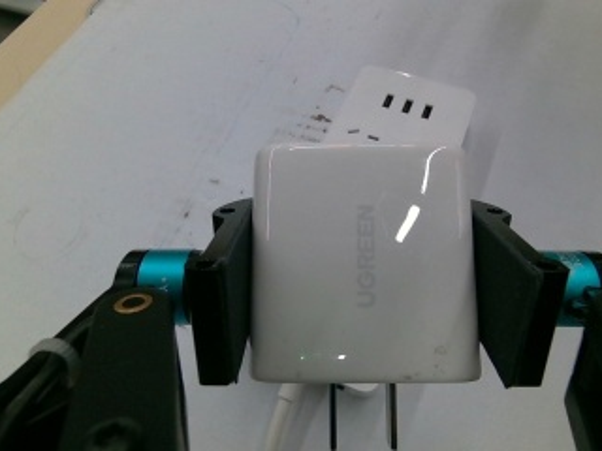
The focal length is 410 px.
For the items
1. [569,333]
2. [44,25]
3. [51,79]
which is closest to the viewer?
[569,333]

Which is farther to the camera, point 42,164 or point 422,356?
point 42,164

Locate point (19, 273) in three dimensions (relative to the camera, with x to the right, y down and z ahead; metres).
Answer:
(-0.189, 0.032, 0.282)

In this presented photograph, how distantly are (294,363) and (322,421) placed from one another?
168 mm

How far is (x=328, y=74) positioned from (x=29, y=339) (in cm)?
28.5

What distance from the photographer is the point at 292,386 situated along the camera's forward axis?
21.4cm

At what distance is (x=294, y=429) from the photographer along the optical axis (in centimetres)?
22.0

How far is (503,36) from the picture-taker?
337 millimetres

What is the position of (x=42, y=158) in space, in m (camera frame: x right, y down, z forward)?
(-0.201, -0.052, 0.326)

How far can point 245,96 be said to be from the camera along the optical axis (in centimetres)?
33.4

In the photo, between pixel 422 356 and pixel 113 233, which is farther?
pixel 113 233

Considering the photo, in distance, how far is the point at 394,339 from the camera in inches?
2.85

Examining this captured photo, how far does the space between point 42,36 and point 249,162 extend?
0.279 metres

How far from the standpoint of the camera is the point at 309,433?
219 millimetres

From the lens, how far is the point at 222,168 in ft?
0.998

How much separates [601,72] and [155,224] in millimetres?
360

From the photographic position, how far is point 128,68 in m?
0.363

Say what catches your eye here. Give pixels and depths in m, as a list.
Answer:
- white wall charger (360,262): 0.075 m
